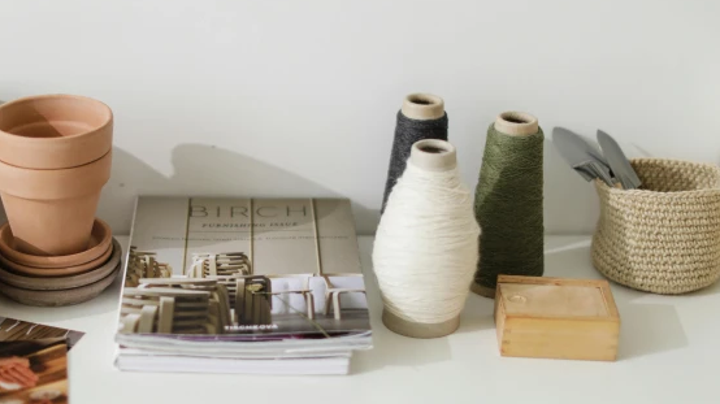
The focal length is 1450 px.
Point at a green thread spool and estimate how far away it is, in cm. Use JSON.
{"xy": [510, 202], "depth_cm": 135.3}
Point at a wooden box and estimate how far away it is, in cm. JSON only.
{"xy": [556, 318], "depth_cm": 128.0}
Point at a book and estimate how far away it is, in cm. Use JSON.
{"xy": [243, 287], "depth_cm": 131.3}
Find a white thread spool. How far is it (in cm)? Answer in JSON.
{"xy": [428, 244], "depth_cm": 126.2}
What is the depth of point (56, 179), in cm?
127.9
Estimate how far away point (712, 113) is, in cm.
145.5
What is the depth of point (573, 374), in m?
1.271
